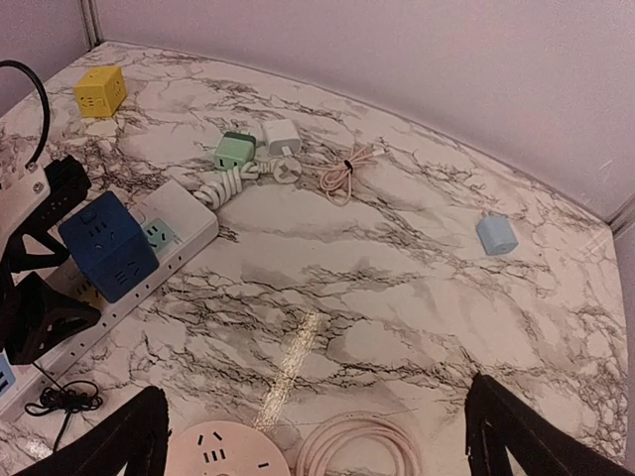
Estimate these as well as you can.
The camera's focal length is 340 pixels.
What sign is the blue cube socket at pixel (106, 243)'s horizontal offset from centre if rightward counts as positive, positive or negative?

negative

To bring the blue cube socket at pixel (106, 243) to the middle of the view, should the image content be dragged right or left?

right

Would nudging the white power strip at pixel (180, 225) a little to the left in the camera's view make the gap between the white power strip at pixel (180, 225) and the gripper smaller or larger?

larger

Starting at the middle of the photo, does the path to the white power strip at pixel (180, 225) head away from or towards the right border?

away from

